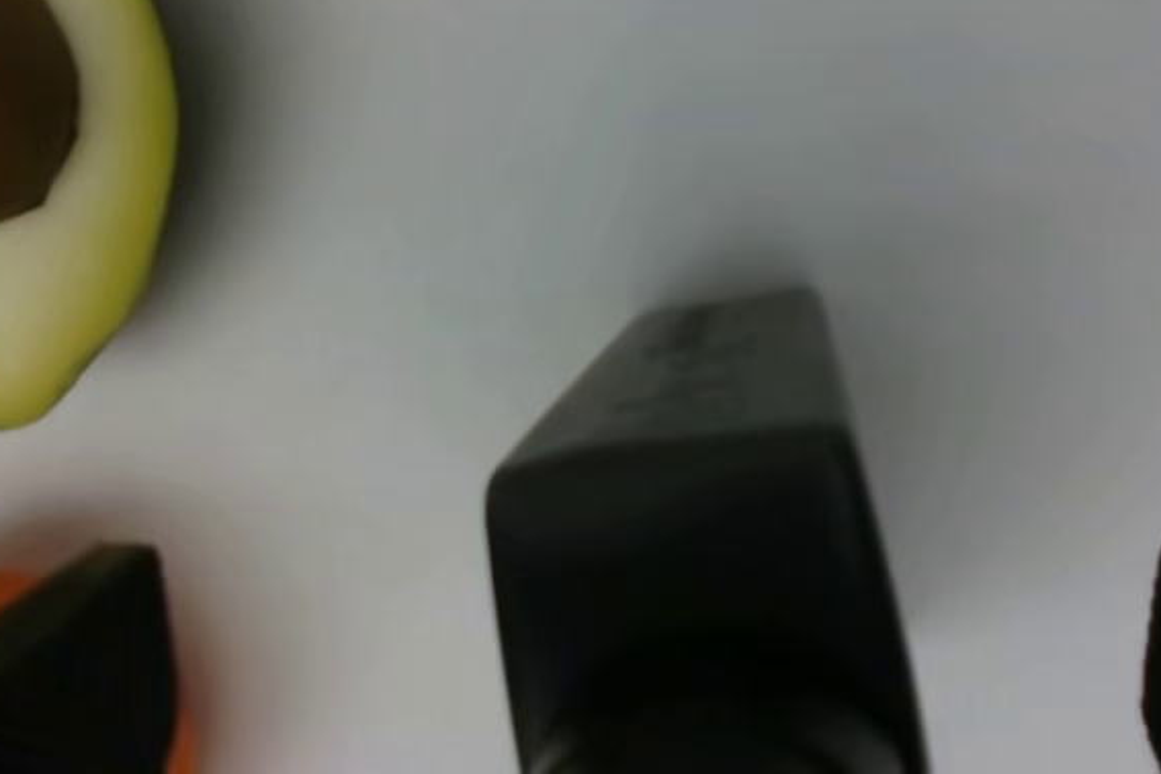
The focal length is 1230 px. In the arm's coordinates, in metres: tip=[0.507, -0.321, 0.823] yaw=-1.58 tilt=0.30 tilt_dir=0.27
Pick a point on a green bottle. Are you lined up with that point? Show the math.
Green bottle: at (691, 529)
Going straight down, the gripper lands at: (673, 610)
Error right in the picture: about 0.003 m
Error up in the picture: about 0.013 m
Picture right, in the arm's axes = (cos(yaw), sin(yaw)) = (cos(-1.58), sin(-1.58)) = (-0.009, -1.000)
Picture up, in the arm's axes = (-sin(yaw), cos(yaw)) = (1.000, -0.009)
Move = error right * picture right + error up * picture up = 0.003 * (-0.009, -1.000) + 0.013 * (1.000, -0.009) = (0.013, -0.003) m
Target = tip + move = (0.507, -0.321) + (0.013, -0.003) = (0.520, -0.324) m
Distance to move = sqrt(0.013^2 + (-0.003)^2) = 0.013 m
Lined up (within 0.02 m)? 0.013 < 0.02, so yes
